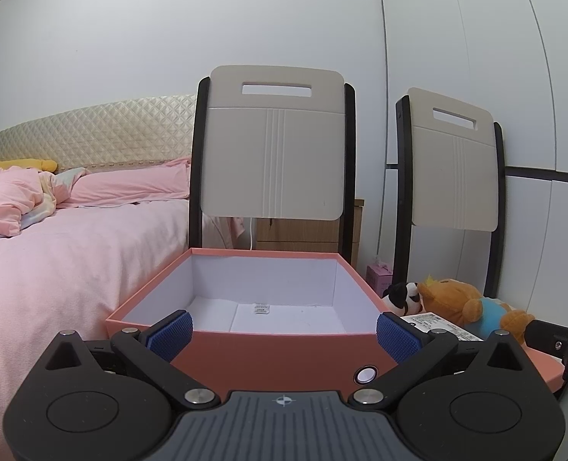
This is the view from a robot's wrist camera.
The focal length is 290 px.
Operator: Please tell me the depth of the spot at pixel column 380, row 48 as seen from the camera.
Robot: Maybe 134.5 centimetres.
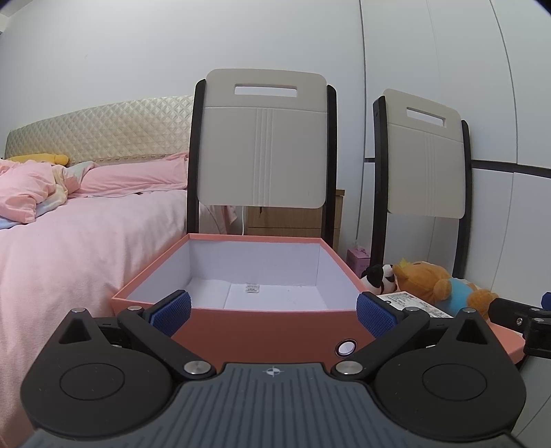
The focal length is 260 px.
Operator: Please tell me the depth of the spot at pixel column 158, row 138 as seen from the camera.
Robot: Maybe 121.5 centimetres.
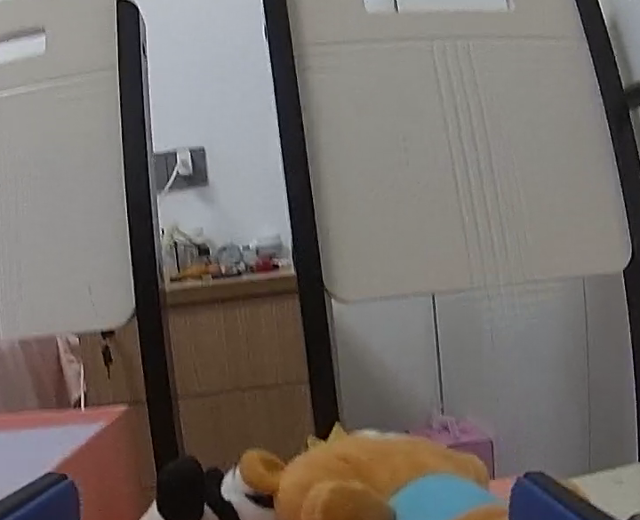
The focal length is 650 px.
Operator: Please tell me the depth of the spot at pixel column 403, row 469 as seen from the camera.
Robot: Maybe 30.9 centimetres.
